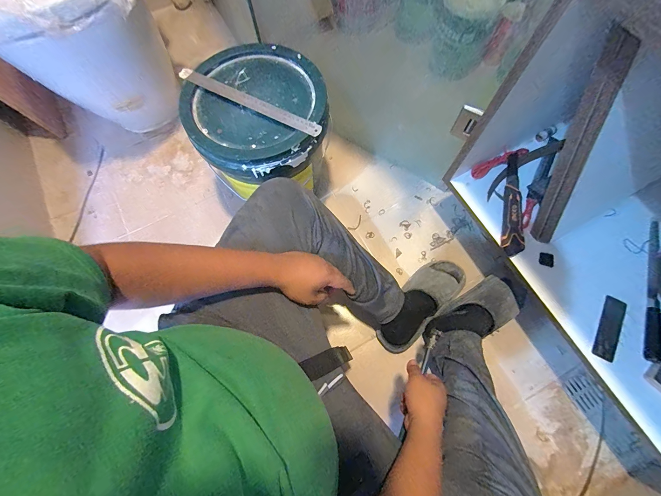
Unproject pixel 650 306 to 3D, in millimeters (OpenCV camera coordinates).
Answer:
(681, 125, 614)

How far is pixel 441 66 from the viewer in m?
1.020

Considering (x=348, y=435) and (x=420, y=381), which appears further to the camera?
(x=420, y=381)

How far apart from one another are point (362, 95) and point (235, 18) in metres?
0.617

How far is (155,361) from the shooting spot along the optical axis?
227 mm

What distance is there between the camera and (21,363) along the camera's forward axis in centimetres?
16.2

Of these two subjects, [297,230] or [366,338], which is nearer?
[297,230]

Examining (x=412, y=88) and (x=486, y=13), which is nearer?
(x=486, y=13)

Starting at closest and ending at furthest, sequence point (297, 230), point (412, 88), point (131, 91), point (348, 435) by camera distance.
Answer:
1. point (348, 435)
2. point (297, 230)
3. point (131, 91)
4. point (412, 88)

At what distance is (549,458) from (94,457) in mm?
919

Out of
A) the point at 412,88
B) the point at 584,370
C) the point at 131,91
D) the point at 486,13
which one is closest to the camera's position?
the point at 584,370

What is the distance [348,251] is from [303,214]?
0.131 metres

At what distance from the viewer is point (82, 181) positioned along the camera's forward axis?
1009 millimetres

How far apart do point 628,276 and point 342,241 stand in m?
0.641

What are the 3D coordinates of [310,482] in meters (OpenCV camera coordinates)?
(-0.019, 0.221, 0.272)

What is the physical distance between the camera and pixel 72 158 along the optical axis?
101.2 cm

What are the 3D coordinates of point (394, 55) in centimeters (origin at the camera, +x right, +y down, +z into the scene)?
(24.5, -73.5, 110.0)

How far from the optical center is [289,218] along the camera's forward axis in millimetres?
545

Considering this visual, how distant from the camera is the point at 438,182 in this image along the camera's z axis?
2.905 feet

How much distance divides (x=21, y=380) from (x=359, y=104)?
129.2 centimetres

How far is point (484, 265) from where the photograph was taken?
0.801 metres

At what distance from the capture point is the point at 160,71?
80.8 centimetres

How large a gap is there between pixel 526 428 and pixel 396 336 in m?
0.376
